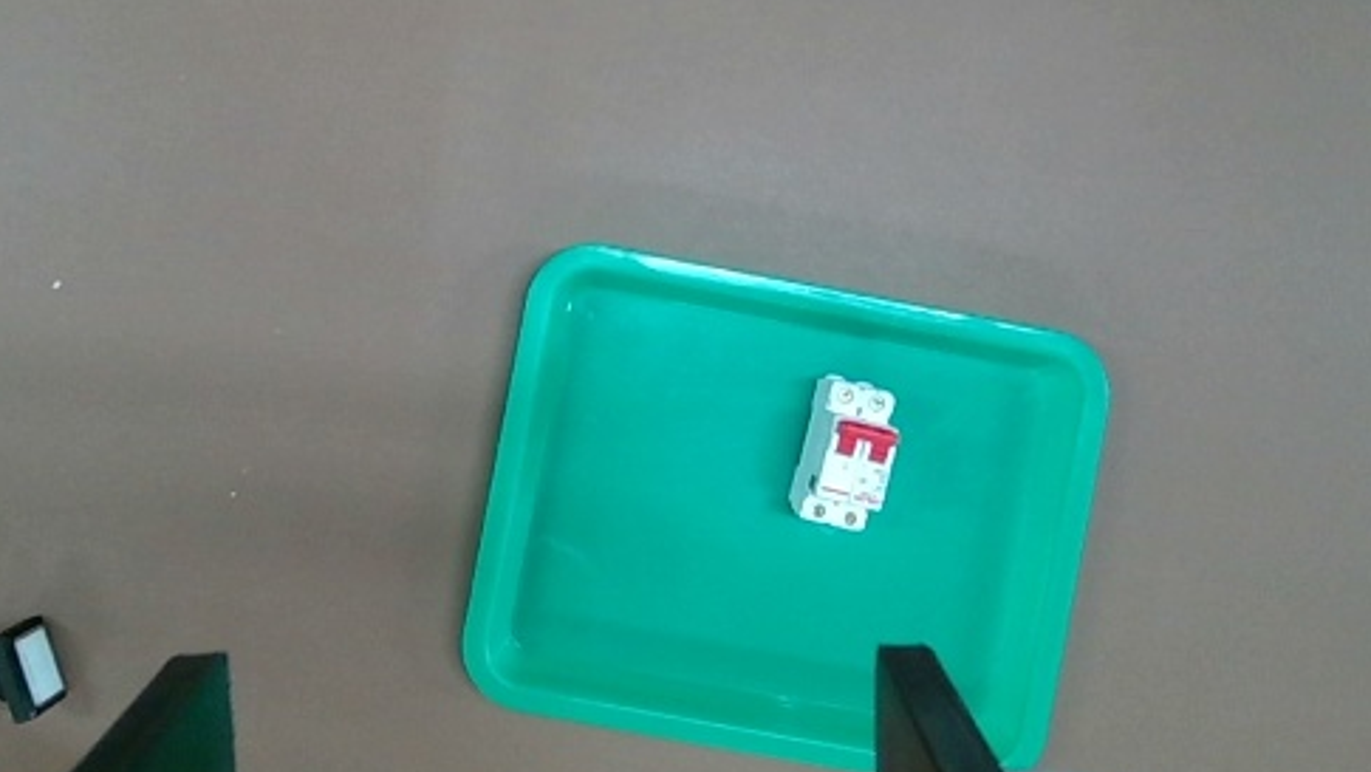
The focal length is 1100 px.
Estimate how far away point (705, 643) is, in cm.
63.5
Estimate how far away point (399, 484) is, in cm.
63.3
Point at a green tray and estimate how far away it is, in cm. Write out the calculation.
Pixel: (654, 598)
Endpoints: (494, 465), (1075, 575)
Size in pixels = √((1075 - 494)² + (575 - 465)²) = 591 px
Real size ≈ 33.4 cm
Distance from the camera = focal length · real size / size in pixels = 1100 · 33.4 / 591 = 62.2 cm
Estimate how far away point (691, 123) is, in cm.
63.6
